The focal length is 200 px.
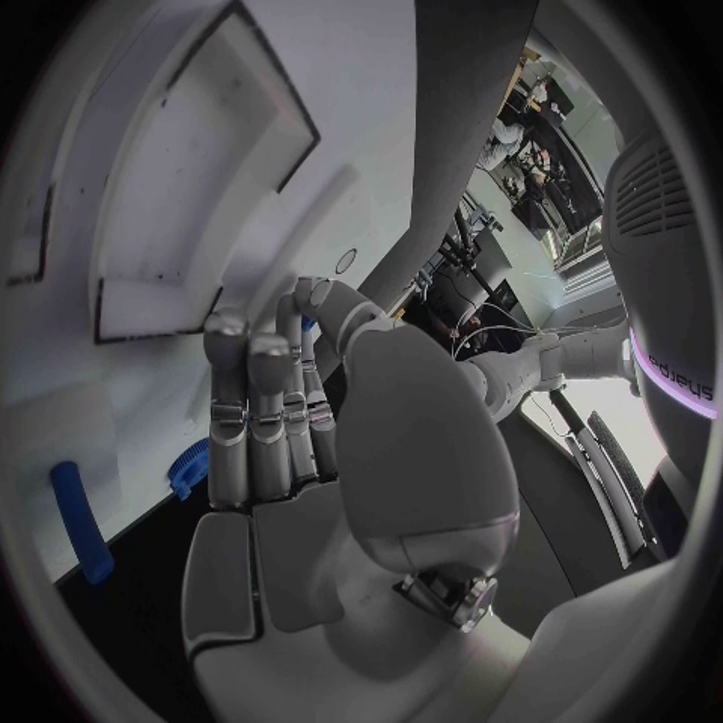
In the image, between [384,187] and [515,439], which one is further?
[515,439]

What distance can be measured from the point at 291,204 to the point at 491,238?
64.88 inches

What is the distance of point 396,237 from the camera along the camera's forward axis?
21.8 cm

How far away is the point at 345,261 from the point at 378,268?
139 mm

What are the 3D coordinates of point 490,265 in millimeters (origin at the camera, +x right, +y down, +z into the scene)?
(987, -561, 1244)

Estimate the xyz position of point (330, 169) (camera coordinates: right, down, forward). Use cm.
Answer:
(-1.2, -7.1, 7.7)

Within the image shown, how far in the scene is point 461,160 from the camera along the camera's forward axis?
0.618 feet

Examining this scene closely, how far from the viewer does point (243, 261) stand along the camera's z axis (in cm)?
7.8

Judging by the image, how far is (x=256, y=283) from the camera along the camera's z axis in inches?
3.76

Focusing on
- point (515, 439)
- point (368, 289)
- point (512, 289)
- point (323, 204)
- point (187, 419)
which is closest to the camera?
point (323, 204)

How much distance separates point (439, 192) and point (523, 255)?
10.490 ft

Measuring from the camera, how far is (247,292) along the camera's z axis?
95 mm

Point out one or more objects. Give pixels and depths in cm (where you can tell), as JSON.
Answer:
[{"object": "blue rod", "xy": [79, 521]}, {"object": "blue ribbed disc", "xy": [184, 467], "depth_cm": 14.2}]

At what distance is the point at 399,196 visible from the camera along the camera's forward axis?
14.8 cm

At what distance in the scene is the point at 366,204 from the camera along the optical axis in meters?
0.120

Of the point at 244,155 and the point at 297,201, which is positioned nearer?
the point at 244,155

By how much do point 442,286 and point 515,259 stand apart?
1.931 meters

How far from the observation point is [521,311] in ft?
8.099
